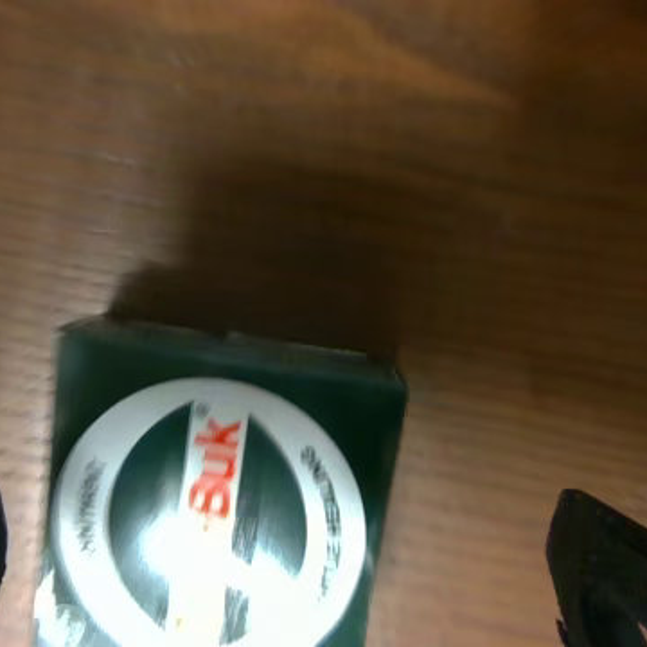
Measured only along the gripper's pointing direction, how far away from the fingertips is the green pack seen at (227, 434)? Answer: 12 mm
